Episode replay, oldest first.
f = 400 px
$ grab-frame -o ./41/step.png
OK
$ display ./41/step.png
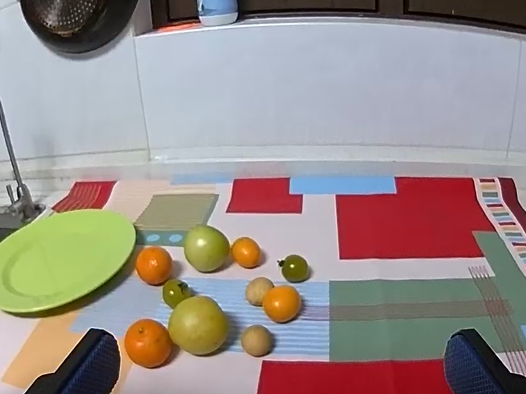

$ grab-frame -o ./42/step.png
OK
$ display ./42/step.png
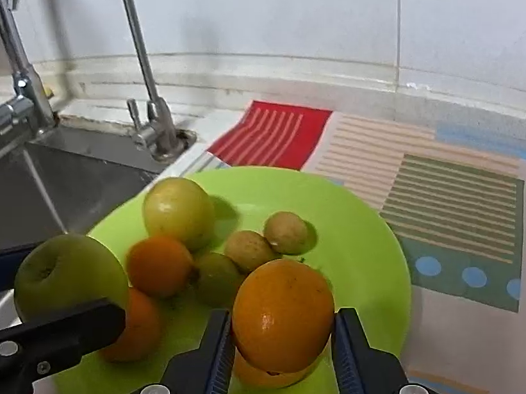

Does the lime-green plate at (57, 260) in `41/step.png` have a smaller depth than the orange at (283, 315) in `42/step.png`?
No
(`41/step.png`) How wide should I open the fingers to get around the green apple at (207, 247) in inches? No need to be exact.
2
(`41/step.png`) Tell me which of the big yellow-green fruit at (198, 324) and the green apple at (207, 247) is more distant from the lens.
green apple
